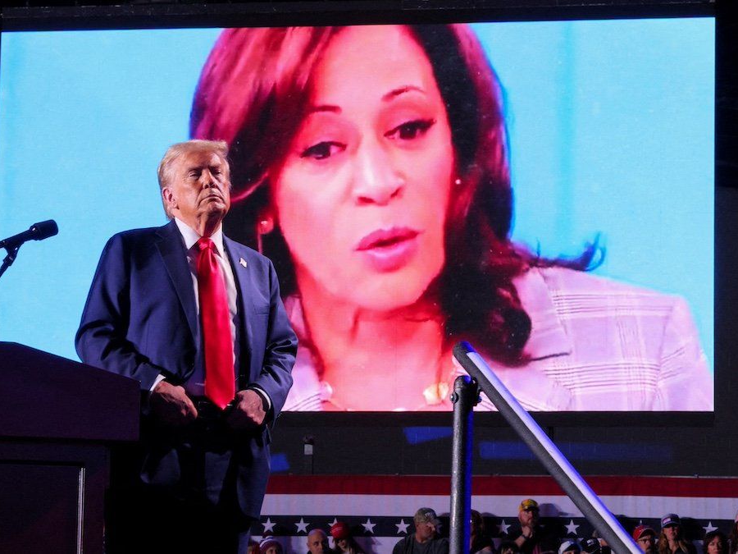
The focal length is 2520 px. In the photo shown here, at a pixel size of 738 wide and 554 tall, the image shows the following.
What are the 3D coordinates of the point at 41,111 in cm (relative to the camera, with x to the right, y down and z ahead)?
(-158, -80, 1216)

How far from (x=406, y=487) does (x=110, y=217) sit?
2.32 metres

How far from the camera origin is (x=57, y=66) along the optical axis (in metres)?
12.2

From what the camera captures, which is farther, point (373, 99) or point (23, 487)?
point (373, 99)

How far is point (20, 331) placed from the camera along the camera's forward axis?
11.8m

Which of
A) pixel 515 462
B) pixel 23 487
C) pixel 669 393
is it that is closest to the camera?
pixel 23 487

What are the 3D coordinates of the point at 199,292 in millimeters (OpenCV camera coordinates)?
(-397, 37, 5912)

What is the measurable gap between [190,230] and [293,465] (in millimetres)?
13154

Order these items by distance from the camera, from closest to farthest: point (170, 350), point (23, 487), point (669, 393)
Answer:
point (23, 487), point (170, 350), point (669, 393)

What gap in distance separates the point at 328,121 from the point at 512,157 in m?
0.94

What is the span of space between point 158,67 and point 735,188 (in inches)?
384

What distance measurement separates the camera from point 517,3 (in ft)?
39.4

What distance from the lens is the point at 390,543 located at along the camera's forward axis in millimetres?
13172

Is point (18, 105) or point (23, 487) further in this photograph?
point (18, 105)

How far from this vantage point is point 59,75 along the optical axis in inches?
482

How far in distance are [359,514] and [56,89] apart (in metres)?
2.81

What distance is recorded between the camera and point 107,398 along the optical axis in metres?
4.73

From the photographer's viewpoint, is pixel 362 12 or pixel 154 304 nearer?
pixel 154 304

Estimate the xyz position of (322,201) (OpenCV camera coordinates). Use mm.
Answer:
(-225, -367, 12265)

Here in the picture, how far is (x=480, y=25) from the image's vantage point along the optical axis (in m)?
12.1

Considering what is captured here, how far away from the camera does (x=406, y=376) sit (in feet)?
39.2

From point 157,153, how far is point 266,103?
590mm

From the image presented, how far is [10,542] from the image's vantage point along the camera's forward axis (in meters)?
4.40
